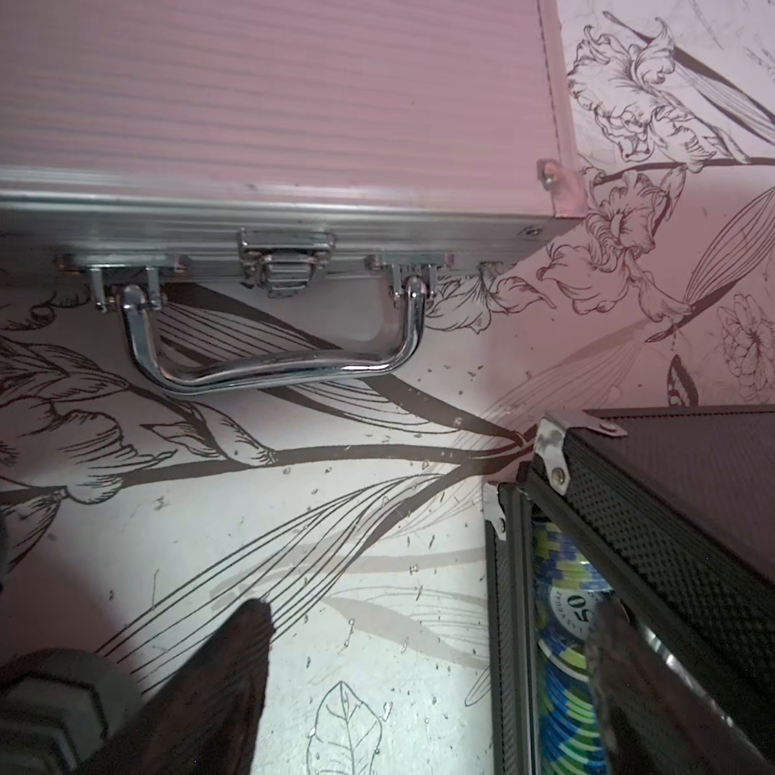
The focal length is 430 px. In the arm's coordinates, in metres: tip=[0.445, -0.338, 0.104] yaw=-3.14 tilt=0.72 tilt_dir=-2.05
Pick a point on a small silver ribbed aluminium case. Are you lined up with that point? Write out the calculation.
Small silver ribbed aluminium case: pixel (121, 146)
Spot straight below the gripper: (352, 546)
Error right in the picture ≈ -0.071 m
Error up in the picture ≈ 0.103 m
Picture right, in the arm's axes = (cos(yaw), sin(yaw)) = (cos(-3.14), sin(-3.14)) = (-1.000, -0.002)
Picture up, in the arm's axes = (-sin(yaw), cos(yaw)) = (0.002, -1.000)
Move = error right × picture right + error up × picture up = -0.071 × (-1.000, -0.002) + 0.103 × (0.002, -1.000) = (0.071, -0.103) m
New position = tip + move = (0.445, -0.338) + (0.071, -0.103) = (0.516, -0.441) m
Length of the move = √(0.071² + (-0.103)²) = 0.125 m
Lined up (within 0.02 m)? 0.125 ≥ 0.02, so no
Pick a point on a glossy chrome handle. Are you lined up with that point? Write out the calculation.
Glossy chrome handle: pixel (276, 369)
Spot straight below the gripper: (352, 546)
Error right in the picture ≈ -0.032 m
Error up in the picture ≈ 0.064 m
Picture right, in the arm's axes = (cos(yaw), sin(yaw)) = (cos(-3.14), sin(-3.14)) = (-1.000, -0.002)
Picture up, in the arm's axes = (-sin(yaw), cos(yaw)) = (0.002, -1.000)
Move = error right × picture right + error up × picture up = -0.032 × (-1.000, -0.002) + 0.064 × (0.002, -1.000) = (0.032, -0.064) m
New position = tip + move = (0.445, -0.338) + (0.032, -0.064) = (0.477, -0.402) m
Length of the move = √(0.032² + (-0.064)²) = 0.072 m
Lined up (within 0.02 m)? 0.072 ≥ 0.02, so no
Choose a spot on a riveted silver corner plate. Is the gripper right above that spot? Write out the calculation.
Riveted silver corner plate: pixel (556, 423)
Spot straight below the gripper: (352, 546)
Error right in the picture ≈ 0.058 m
Error up in the picture ≈ 0.044 m
Picture right, in the arm's axes = (cos(yaw), sin(yaw)) = (cos(-3.14), sin(-3.14)) = (-1.000, -0.002)
Picture up, in the arm's axes = (-sin(yaw), cos(yaw)) = (0.002, -1.000)
Move = error right × picture right + error up × picture up = 0.058 × (-1.000, -0.002) + 0.044 × (0.002, -1.000) = (-0.058, -0.044) m
New position = tip + move = (0.445, -0.338) + (-0.058, -0.044) = (0.387, -0.382) m
Length of the move = √((-0.058)² + (-0.044)²) = 0.073 m
Lined up (within 0.02 m)? 0.073 ≥ 0.02, so no
